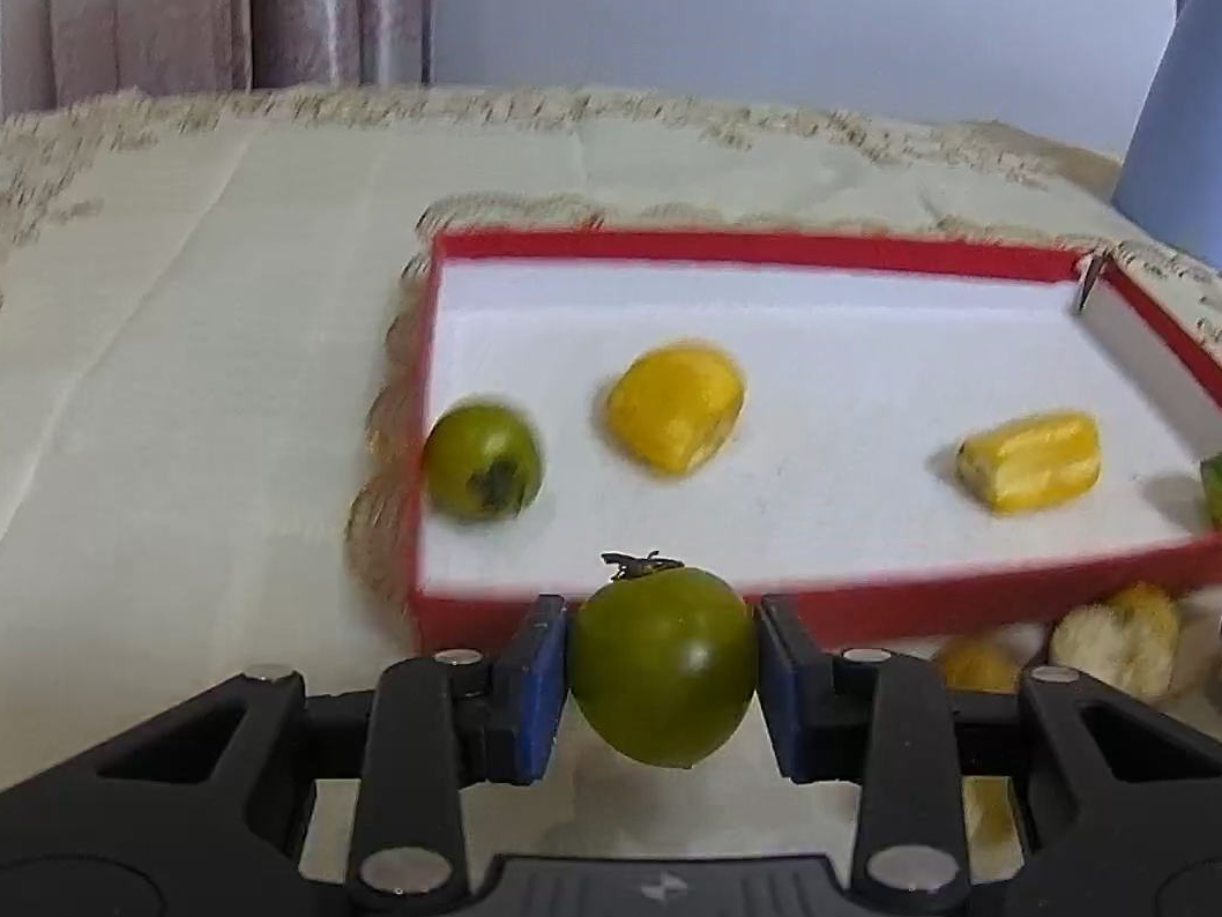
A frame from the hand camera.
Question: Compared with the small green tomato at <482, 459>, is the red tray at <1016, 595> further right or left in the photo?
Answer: Right

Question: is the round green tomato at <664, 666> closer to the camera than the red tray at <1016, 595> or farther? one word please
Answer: Closer

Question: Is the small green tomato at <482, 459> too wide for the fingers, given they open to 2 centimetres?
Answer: Yes

